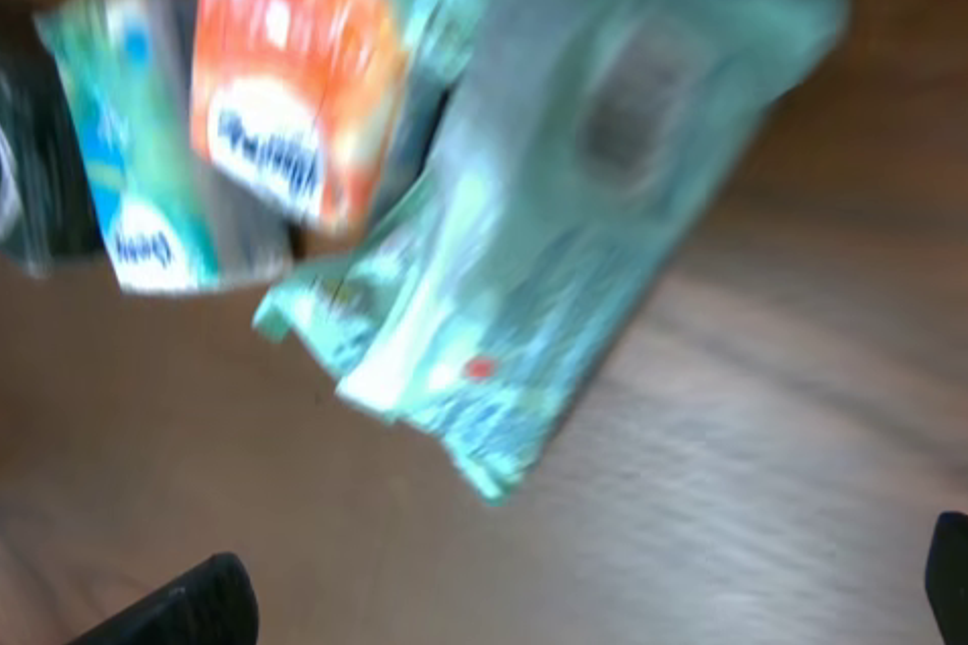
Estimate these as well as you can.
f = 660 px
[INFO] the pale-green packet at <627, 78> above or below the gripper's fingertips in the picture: above
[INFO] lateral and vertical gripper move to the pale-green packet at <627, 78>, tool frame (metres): right by 0.009 / up by 0.067
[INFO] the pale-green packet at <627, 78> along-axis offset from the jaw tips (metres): 0.042
